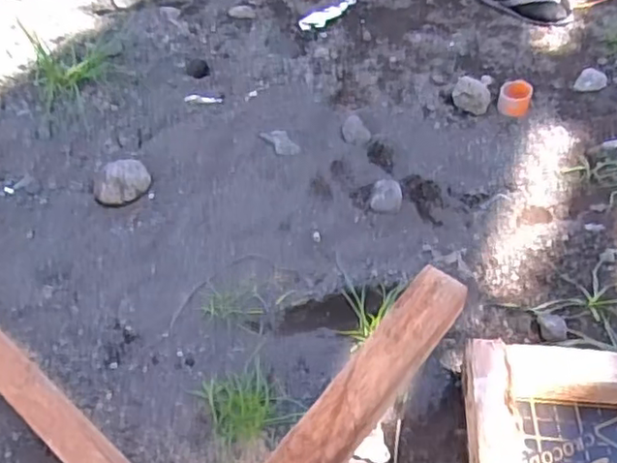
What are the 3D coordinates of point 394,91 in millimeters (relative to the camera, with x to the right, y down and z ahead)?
(181, -294, 1316)

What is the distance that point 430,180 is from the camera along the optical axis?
1121 millimetres

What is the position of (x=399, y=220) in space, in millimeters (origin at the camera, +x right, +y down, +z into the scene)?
(151, -18, 1037)

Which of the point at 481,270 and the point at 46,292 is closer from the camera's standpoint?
the point at 46,292

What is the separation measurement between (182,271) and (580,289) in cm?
61.6

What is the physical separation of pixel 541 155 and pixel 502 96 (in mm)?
161

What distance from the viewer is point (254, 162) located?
112.1 centimetres

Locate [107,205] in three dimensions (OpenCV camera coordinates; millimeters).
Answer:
(-331, -42, 1028)

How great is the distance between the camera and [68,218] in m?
1.014

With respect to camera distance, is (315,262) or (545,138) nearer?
(315,262)

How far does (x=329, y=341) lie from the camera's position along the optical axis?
87.4cm

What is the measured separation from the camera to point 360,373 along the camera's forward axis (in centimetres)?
57.3

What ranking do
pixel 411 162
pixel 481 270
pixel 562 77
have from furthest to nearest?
pixel 562 77 > pixel 411 162 > pixel 481 270

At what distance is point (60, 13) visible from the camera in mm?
1385

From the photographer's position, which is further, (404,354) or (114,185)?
(114,185)

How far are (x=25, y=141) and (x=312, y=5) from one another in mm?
753

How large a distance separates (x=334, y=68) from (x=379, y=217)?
18.33 inches

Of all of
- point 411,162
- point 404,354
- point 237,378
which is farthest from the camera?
point 411,162

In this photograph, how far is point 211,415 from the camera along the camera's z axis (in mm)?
788

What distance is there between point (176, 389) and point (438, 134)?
0.718 meters

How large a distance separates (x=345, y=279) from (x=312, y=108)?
1.527 feet

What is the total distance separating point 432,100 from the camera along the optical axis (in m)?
1.297

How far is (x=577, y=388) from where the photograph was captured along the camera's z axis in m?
0.765
